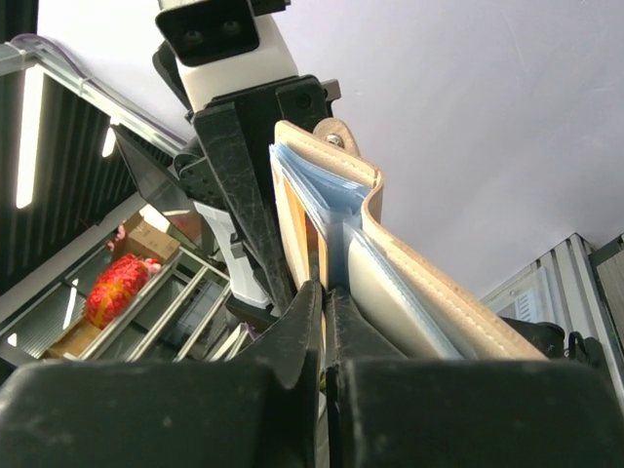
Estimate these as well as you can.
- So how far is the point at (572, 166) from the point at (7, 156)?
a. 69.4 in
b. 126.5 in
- b. 126.5 in
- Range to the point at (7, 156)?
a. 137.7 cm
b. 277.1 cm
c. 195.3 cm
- b. 277.1 cm
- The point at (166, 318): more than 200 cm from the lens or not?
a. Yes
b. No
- a. Yes
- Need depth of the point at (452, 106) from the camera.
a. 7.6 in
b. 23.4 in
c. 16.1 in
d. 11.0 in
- b. 23.4 in
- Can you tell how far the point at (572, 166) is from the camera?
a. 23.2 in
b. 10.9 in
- a. 23.2 in
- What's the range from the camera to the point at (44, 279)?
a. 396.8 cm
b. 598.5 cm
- a. 396.8 cm
